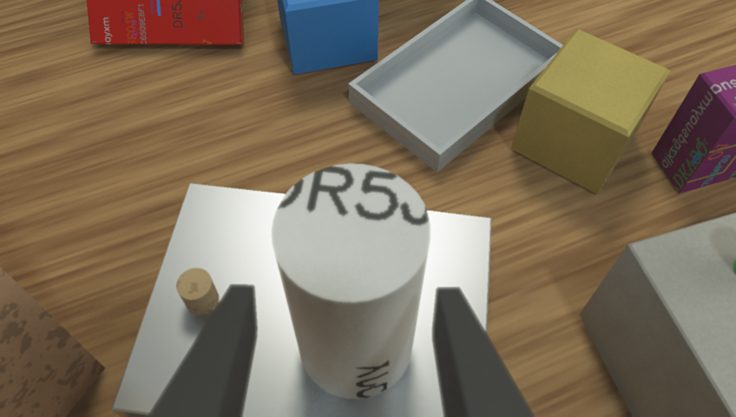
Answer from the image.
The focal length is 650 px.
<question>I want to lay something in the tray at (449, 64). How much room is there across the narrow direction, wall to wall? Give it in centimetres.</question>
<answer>3.9</answer>
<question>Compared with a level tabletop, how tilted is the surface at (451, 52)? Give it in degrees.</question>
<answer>0</answer>
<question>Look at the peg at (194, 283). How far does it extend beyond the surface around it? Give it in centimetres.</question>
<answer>1.1</answer>
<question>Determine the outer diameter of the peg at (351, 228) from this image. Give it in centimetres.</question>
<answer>3.0</answer>
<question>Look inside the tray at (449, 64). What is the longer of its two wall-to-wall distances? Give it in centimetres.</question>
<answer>6.5</answer>
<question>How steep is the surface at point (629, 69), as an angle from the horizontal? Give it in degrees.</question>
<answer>0</answer>
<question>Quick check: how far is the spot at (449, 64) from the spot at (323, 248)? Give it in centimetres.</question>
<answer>14.0</answer>
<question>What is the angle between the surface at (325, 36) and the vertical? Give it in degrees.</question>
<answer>0</answer>
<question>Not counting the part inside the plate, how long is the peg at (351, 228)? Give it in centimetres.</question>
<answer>6.0</answer>
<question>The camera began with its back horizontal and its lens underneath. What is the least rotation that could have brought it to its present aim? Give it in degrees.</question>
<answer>32</answer>
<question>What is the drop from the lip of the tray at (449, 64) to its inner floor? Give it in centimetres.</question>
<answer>0.8</answer>
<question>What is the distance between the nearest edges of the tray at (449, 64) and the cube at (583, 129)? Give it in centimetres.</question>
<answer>0.6</answer>
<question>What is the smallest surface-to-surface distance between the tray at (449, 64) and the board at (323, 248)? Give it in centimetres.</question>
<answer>2.2</answer>
